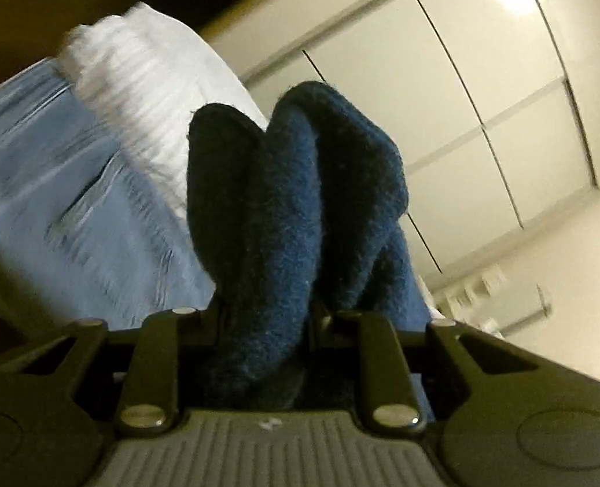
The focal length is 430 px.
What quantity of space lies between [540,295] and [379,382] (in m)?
2.997

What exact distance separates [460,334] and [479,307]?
2.790 meters

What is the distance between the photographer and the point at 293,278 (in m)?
0.100

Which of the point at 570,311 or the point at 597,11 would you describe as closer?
the point at 597,11

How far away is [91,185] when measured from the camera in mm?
347

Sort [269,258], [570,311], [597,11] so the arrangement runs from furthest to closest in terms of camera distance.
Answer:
[570,311]
[597,11]
[269,258]

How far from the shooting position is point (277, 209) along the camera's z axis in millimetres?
102

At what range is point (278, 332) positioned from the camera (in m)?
0.097

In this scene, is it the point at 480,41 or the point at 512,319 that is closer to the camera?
the point at 480,41

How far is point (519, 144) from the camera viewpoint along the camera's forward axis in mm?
2296

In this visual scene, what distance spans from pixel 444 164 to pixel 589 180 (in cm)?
118.0

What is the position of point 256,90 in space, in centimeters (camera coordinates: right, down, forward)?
(-21.2, -75.4, 205.0)

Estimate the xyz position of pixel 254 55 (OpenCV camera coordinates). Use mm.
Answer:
(-215, -900, 1940)

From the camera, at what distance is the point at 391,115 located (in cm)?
216.5

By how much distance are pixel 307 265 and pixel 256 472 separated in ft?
0.186

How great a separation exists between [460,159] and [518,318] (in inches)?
44.10

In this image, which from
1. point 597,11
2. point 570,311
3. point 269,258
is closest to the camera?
point 269,258

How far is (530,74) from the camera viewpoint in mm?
2049

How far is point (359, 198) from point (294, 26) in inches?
79.35

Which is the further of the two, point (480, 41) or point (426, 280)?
point (426, 280)

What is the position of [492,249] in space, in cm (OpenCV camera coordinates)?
(130.0, 6.7, 274.7)

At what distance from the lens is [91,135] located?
355 mm

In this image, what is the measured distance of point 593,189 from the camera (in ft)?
8.335
